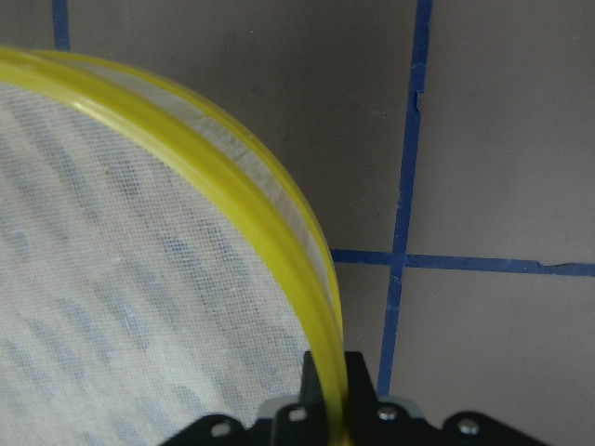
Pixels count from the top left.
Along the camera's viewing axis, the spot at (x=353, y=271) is 321 mm out.
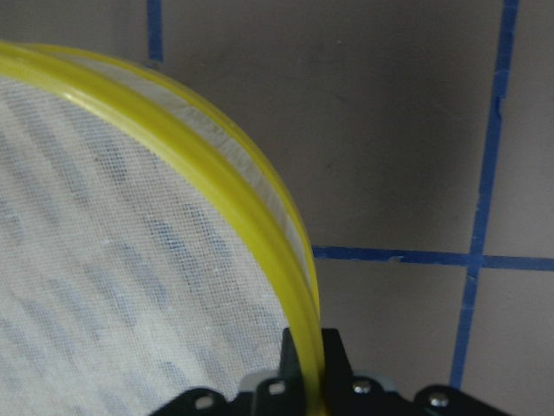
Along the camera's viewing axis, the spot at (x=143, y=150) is 139 mm out.
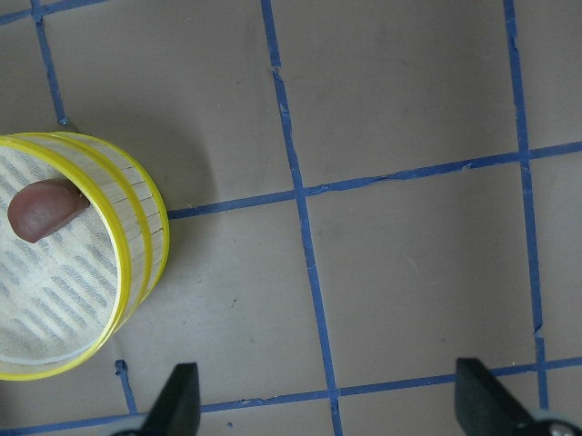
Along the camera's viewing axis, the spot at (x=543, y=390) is 481 mm out.
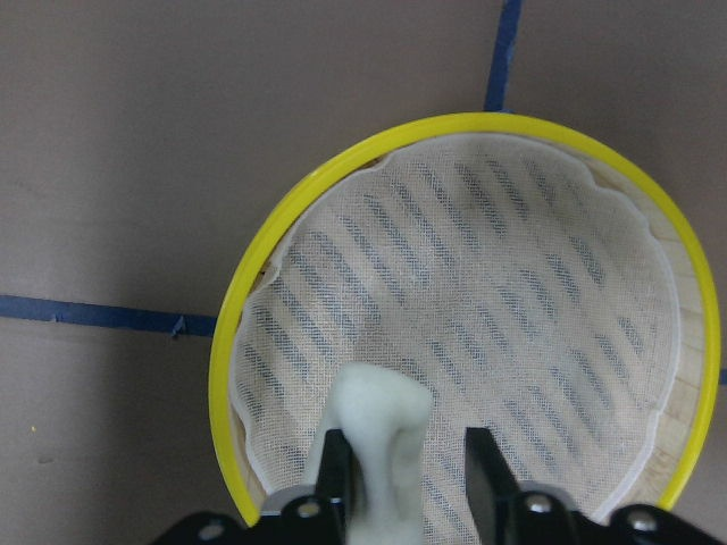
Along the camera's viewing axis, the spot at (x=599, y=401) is 260 mm out.
